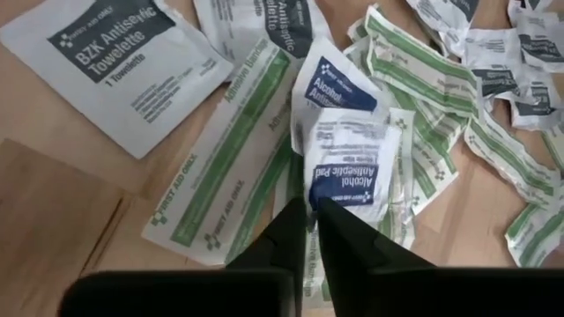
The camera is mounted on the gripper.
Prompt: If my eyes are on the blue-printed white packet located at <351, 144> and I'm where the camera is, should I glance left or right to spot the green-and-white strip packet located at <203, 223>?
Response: left

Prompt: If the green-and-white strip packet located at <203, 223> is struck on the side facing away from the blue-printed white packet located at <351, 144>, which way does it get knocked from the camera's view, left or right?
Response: right

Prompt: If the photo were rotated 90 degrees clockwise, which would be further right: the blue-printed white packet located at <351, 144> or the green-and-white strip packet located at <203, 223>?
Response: the blue-printed white packet

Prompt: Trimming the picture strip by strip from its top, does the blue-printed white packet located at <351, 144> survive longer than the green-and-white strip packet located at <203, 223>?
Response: no

